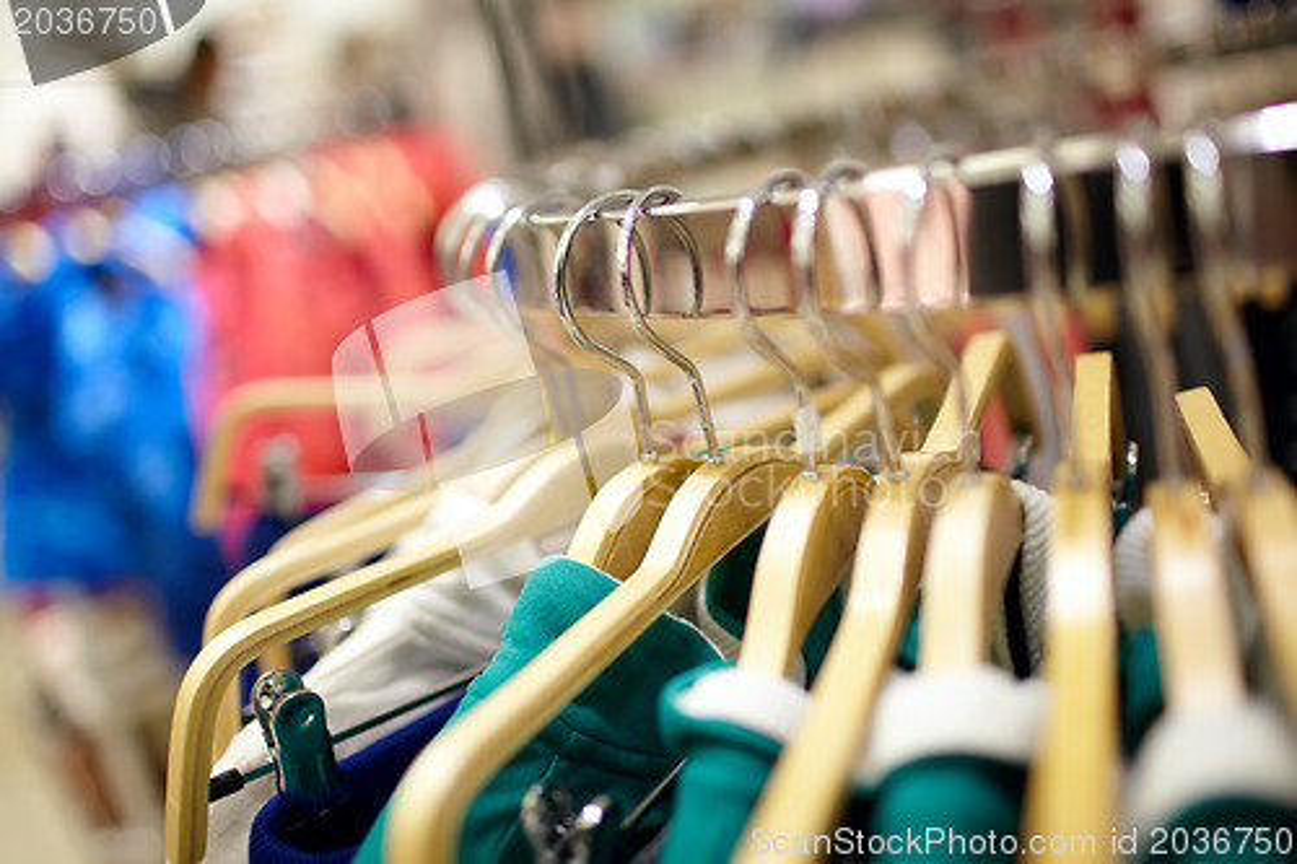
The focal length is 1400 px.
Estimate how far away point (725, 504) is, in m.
0.561
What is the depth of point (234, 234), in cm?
141.1
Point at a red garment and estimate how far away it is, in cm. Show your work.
Location: (320, 273)
Opposite edges: (226, 486), (403, 131)
Size in pixels = √((403 - 226)² + (486 - 131)²) = 397 px
Real size ≈ 40.0 cm
Depth = focal length × real size / size in pixels = 1400 × 40.0 / 397 = 141.1 cm
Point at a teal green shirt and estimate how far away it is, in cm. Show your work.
Location: (584, 725)
Opposite edges: (483, 860), (662, 616)
Size in pixels = √((662 - 483)² + (860 - 616)²) = 303 px
Real size ≈ 11.4 cm
Depth = focal length × real size / size in pixels = 1400 × 11.4 / 303 = 52.7 cm
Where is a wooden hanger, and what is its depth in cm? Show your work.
Location: (880, 587)
Opposite edges: (756, 857), (948, 198)
Size in pixels = √((948 - 756)² + (857 - 198)²) = 686 px
Real size ≈ 22.9 cm
Depth = focal length × real size / size in pixels = 1400 × 22.9 / 686 = 46.7 cm
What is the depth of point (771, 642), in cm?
48.8
